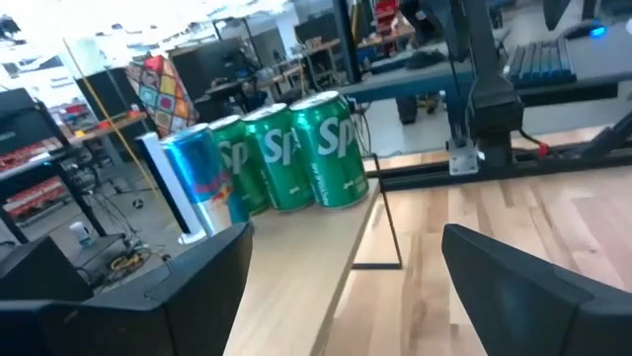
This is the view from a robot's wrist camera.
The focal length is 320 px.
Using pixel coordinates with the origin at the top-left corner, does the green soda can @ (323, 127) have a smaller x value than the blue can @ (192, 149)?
no

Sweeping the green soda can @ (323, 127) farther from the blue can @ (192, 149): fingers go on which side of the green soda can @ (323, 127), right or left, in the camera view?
left

